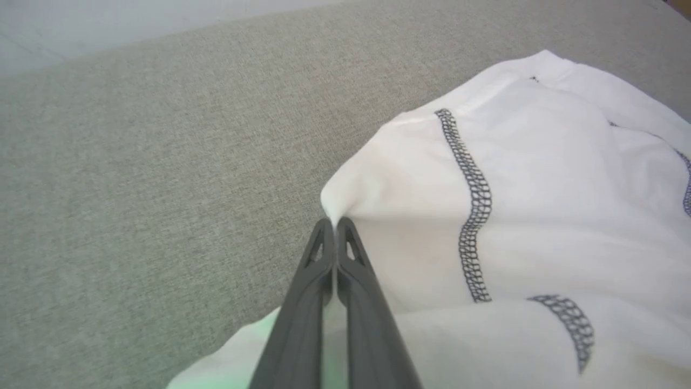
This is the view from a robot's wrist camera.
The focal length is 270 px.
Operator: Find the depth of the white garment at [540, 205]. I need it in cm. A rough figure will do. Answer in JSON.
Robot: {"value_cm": 14}
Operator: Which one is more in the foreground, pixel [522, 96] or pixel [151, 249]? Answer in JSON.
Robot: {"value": "pixel [151, 249]"}
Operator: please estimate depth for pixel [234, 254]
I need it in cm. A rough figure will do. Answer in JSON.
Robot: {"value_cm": 13}
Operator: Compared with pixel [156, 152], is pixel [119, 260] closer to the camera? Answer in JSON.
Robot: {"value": true}
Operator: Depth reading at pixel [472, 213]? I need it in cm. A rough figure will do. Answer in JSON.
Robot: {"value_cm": 14}
